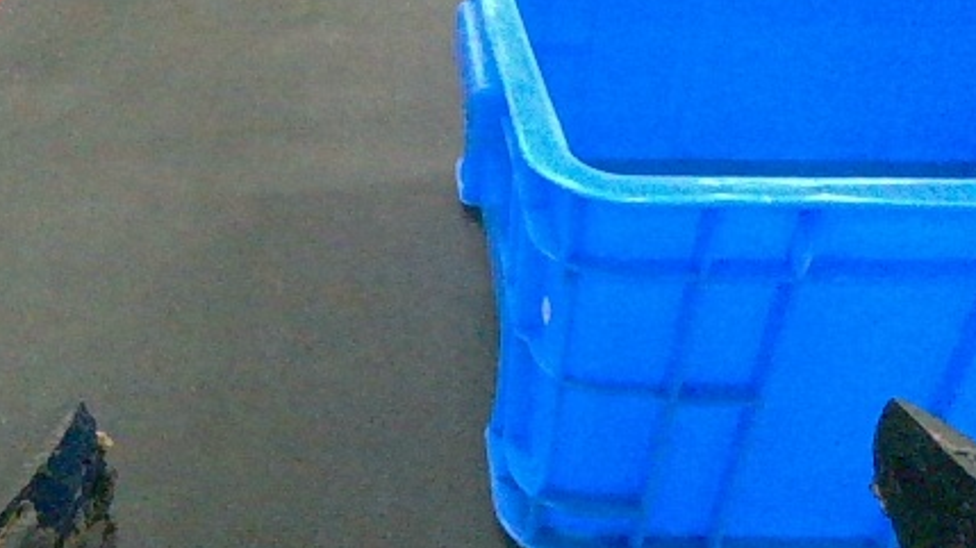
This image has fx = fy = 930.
- How far apart sideways are the gripper tips and the shallower blue bin at (772, 221), and in what direction? Give it in mm. Roughly is fine. Count right as positive.
= 91
- How far must the jaws travel forward to reach the level of the shallower blue bin at (772, 221)? Give it in mm. Roughly is fine.
= 146
